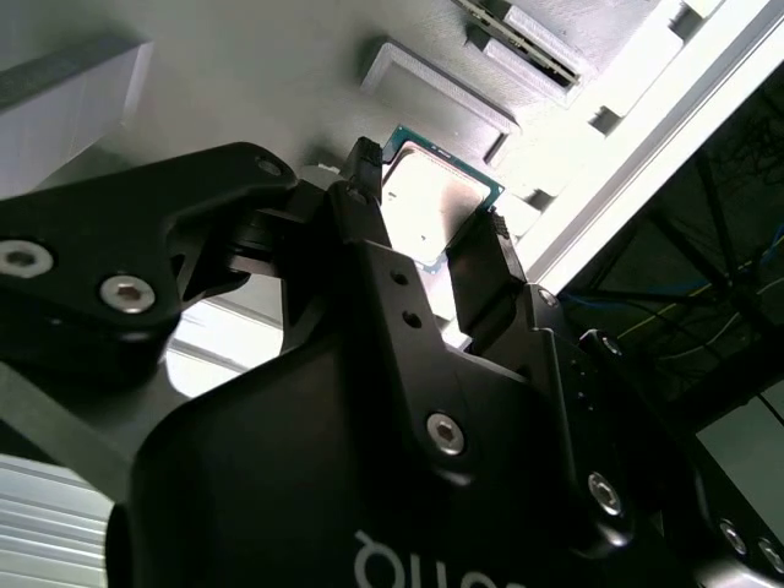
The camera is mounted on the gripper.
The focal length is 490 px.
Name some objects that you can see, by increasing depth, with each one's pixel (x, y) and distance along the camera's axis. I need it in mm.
1. metal rectangular block: [54, 107], 122 mm
2. metal rectangular block: [452, 114], 171 mm

